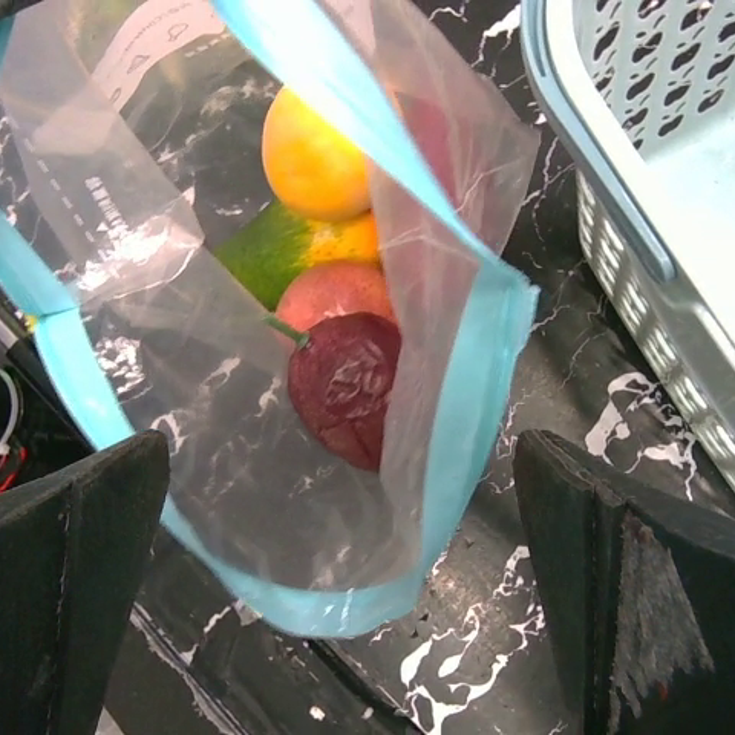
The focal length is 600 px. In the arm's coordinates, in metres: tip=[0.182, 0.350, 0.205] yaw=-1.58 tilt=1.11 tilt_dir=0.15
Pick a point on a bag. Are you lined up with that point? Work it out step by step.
Bag: at (164, 103)
Going straight down, the gripper lands at: (455, 471)
Gap right in the image ~ -0.185 m
Gap up in the image ~ 0.248 m
Image right, in the arm's axes = (cos(yaw), sin(yaw)) = (cos(-1.58), sin(-1.58)) = (-0.009, -1.000)
Image up, in the arm's axes = (-sin(yaw), cos(yaw)) = (1.000, -0.009)
Move = gap right * image right + gap up * image up = -0.185 * (-0.009, -1.000) + 0.248 * (1.000, -0.009) = (0.250, 0.183) m
New position = tip + move = (0.182, 0.350) + (0.250, 0.183) = (0.432, 0.533) m
Length of the move = sqrt(0.250**2 + 0.183**2) = 0.310 m
Lined up (within 0.02 m)? 0.310 >= 0.02, so no
